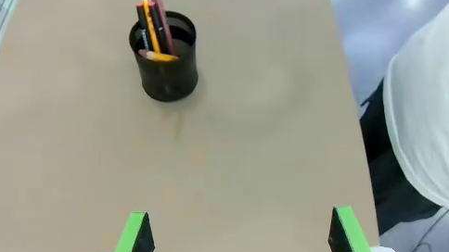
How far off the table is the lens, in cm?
Around 41.6 centimetres
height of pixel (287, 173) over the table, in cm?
Around 0.0 centimetres
